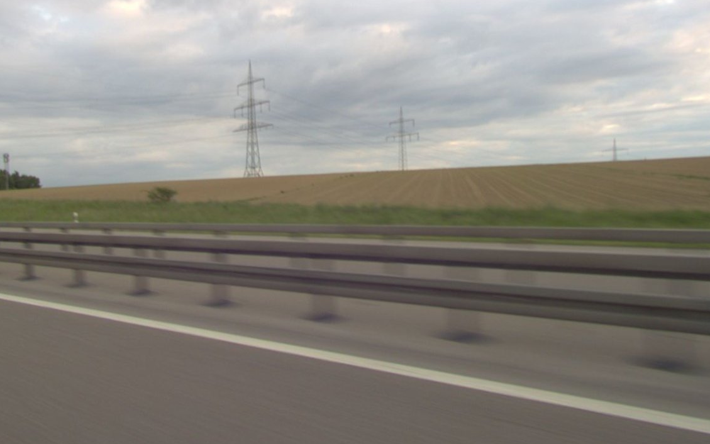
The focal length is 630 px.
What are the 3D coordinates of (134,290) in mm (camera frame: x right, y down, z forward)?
(-4053, 1230, 11123)

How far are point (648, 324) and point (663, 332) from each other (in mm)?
364

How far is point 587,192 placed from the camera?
65567 mm

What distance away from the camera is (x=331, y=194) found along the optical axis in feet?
262

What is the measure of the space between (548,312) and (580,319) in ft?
0.94

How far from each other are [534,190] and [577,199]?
1442 centimetres

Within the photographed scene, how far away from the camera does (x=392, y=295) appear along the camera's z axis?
7.33 metres

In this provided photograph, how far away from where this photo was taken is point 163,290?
11.0 metres

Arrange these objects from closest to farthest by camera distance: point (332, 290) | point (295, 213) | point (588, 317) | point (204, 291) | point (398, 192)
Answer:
point (588, 317), point (332, 290), point (204, 291), point (295, 213), point (398, 192)

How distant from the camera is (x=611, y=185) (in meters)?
73.3

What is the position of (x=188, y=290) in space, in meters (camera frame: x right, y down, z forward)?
(-2.98, 1.21, 10.98)

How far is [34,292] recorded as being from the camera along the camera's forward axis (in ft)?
36.5

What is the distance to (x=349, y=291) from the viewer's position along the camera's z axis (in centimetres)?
772

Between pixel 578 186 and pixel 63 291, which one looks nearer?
pixel 63 291

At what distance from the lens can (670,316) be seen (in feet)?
19.6

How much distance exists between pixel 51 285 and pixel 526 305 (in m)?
9.28

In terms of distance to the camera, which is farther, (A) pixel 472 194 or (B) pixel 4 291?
(A) pixel 472 194

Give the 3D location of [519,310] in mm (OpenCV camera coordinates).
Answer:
(1606, 853, 6577)

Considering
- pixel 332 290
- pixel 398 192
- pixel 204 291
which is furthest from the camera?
pixel 398 192

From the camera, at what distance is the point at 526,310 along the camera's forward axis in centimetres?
649

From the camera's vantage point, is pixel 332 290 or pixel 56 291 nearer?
pixel 332 290

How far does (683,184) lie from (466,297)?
6764 cm

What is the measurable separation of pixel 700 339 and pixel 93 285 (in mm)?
9910
